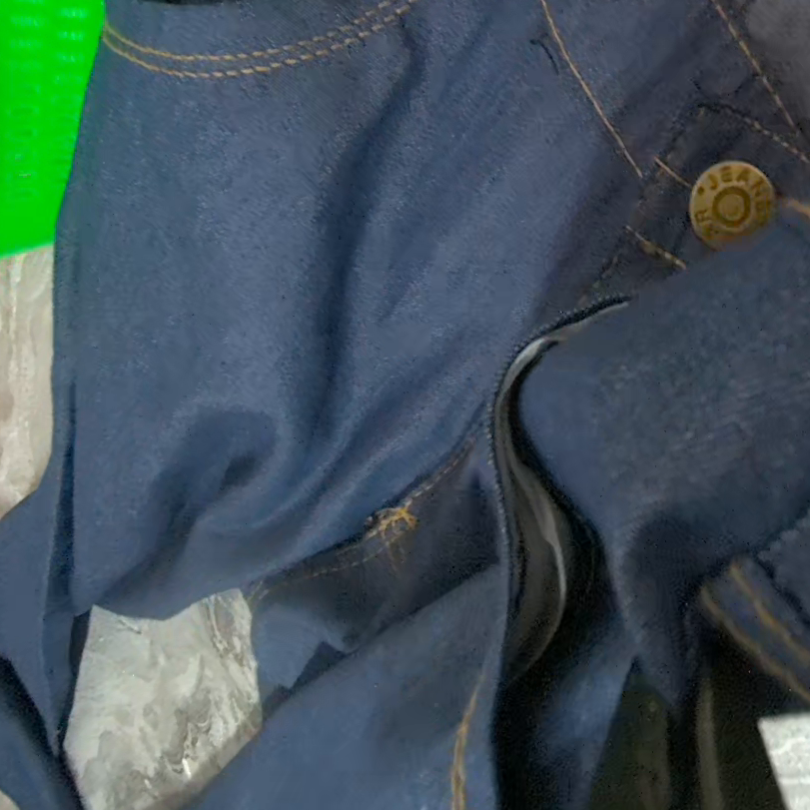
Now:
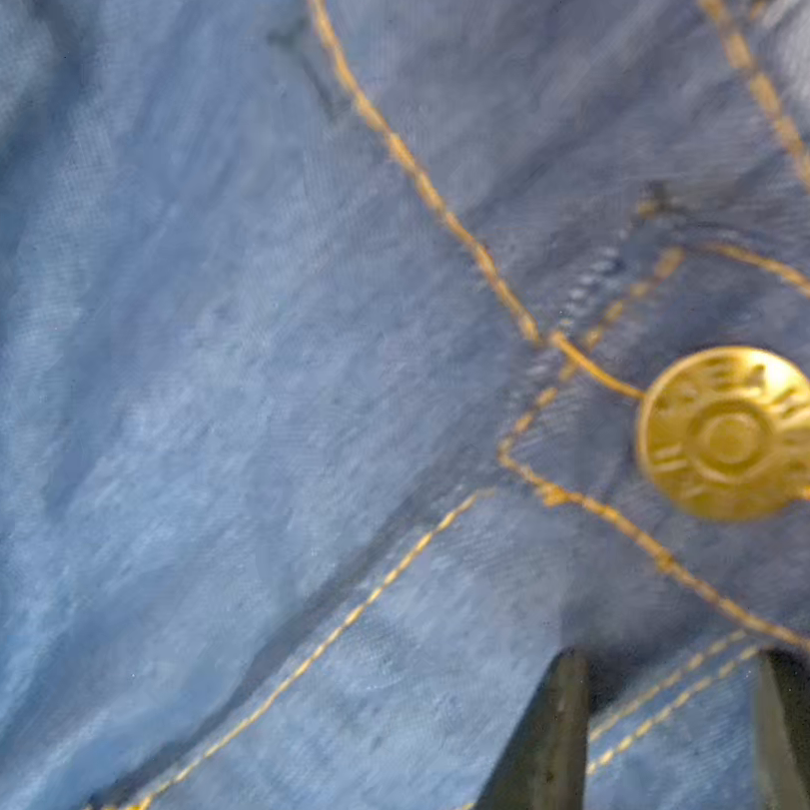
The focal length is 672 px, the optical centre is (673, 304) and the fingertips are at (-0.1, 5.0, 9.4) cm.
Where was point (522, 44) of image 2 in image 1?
[641, 35]
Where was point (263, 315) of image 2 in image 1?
[513, 180]
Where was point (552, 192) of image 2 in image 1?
[651, 104]
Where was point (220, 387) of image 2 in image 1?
[484, 227]
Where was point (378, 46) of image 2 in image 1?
[580, 40]
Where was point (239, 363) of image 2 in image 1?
[497, 211]
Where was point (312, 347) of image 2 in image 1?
[533, 200]
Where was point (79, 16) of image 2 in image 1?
[420, 43]
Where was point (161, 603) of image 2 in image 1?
[429, 376]
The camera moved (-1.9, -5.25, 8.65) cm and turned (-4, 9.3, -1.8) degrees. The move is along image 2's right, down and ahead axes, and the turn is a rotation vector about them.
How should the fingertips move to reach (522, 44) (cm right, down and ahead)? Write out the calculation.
Same point in image 1: (641, 35)
Lens distortion: small, but non-square pixels can throw off triangulation
Depth ≈ 8.3 cm
Right of the camera ≈ -1.9 cm
Down from the camera ≈ -3.0 cm
From the fingertips = (right, down, depth) - fingertips = (-1.9, -3.0, 8.3) - (-0.1, 5.0, 9.4) = (-1.8, -8.0, -1.1) cm
Between the fingers? no
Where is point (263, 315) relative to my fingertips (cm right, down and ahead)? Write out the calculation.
Same point in image 1: (513, 180)
Lens distortion: small, but non-square pixels can throw off triangulation
Depth ≈ 9.4 cm
Right of the camera = (x - centre x) · depth / focal length = (263 - 673) · 9.4 / 672 = -5.7 cm
Down from the camera = (y - centre y) · depth / focal length = (315 - 304) · 9.4 / 672 = 0.2 cm
From the fingertips = (right, down, depth) - fingertips = (-5.7, 0.2, 9.4) - (-0.1, 5.0, 9.4) = (-5.6, -4.8, 0.0) cm
Between the fingers? no
